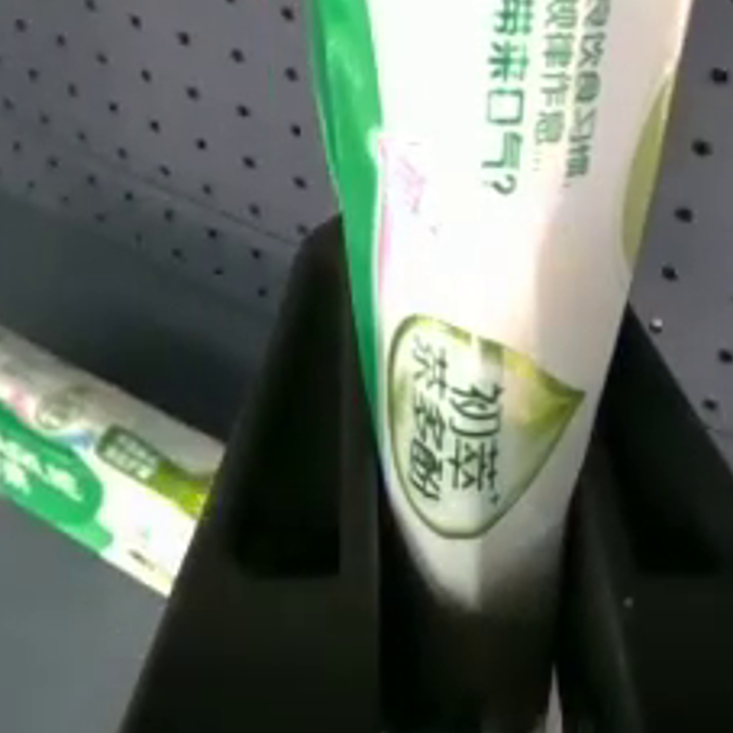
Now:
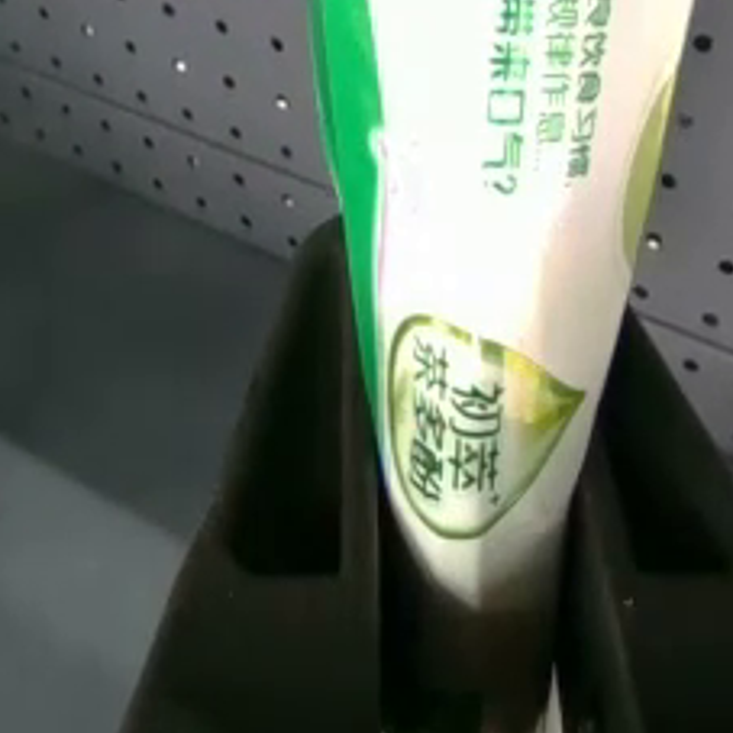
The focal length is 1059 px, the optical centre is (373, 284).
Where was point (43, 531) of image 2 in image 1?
[60, 596]
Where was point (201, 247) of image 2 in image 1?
[219, 316]
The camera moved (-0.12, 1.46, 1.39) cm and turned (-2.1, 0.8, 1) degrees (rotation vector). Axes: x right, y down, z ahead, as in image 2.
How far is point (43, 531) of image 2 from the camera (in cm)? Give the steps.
In image 1: (60, 596)
Lens distortion: small
Without the rotation = (60, 596) rotated by (2.1, -0.8, -1) degrees = (52, 561)
Shift in y = 561 - 531 = 30 px
Pixels from centre = 561 - 284 = 277 px
Depth = (focal length · move down - pixels from centre · move ahead) / shift = (1059 · 1.46 - 277 · 1.39) / 30 = (1546.14 - 385.03) / 30 = 1161.11 / 30 = 38.7 cm
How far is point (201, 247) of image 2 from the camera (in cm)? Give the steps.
In image 1: (219, 316)
Lens distortion: small
Without the rotation = (219, 316) rotated by (2.1, -0.8, -1) degrees = (204, 280)
Shift in y = 280 - 247 = 33 px
Pixels from centre = 280 - 284 = -4 px
Depth = (focal length · move down - pixels from centre · move ahead) / shift = (1059 · 1.46 - (-4) · 1.39) / 33 = (1546.14 - (-5.56)) / 33 = 1551.7 / 33 = 47.0 cm
